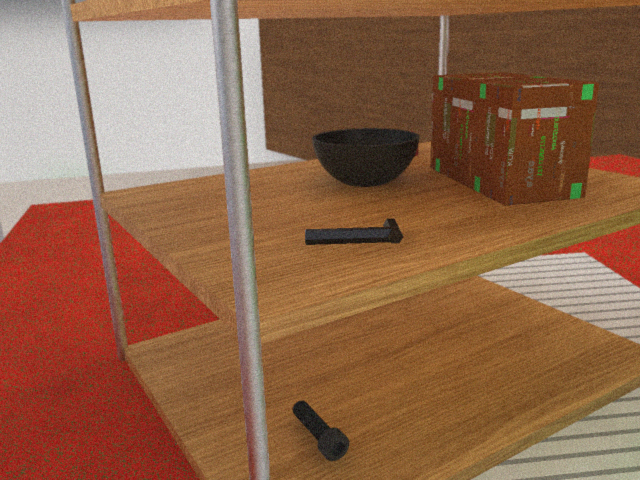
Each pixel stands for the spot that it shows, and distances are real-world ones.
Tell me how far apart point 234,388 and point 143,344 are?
11.6 cm

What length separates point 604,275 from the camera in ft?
2.191

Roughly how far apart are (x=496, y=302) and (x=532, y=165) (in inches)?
8.52

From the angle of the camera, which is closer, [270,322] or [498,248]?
[270,322]

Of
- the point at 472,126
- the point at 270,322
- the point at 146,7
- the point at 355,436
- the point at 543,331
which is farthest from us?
the point at 543,331

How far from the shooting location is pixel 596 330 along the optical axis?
1.725 ft

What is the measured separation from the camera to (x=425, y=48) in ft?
11.880

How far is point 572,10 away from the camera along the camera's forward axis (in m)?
2.814

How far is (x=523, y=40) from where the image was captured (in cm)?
306.1

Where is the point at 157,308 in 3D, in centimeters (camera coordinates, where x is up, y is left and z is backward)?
(-7.2, 17.0, -62.1)

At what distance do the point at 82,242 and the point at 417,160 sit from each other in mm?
509

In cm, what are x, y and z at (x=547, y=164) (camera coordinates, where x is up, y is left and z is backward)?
(5.1, -15.5, -40.5)

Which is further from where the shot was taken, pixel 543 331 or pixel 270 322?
pixel 543 331

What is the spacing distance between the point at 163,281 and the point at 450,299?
326 mm

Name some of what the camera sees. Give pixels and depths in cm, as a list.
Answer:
- bowl (365, 158): 43.9 cm
- hex key (356, 234): 34.1 cm

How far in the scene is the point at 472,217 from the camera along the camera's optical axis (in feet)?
1.264

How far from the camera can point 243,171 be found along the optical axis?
227mm

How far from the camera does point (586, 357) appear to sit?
48.4 cm
